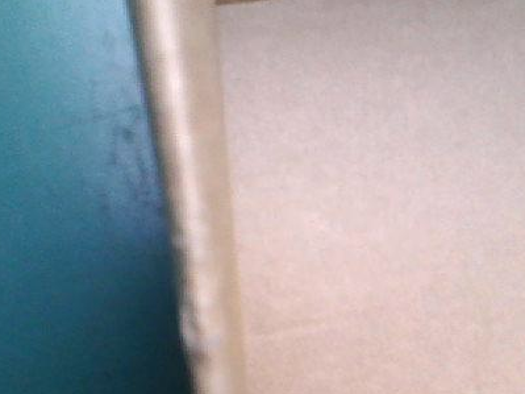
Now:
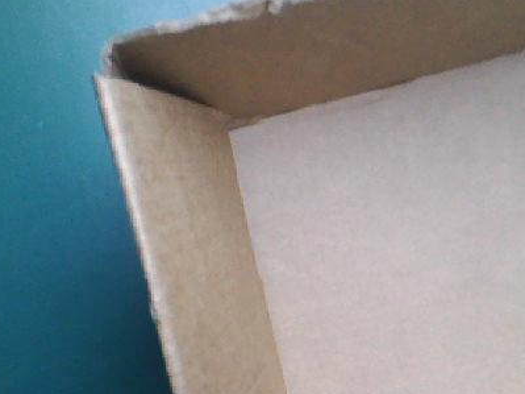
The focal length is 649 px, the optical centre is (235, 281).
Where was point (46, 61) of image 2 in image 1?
out of view
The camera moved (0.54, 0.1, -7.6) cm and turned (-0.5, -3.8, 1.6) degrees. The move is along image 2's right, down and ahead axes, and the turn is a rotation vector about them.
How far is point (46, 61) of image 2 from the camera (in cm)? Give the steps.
Same point in image 1: out of view, so can't triangulate
Estimated depth ≈ 24.3 cm
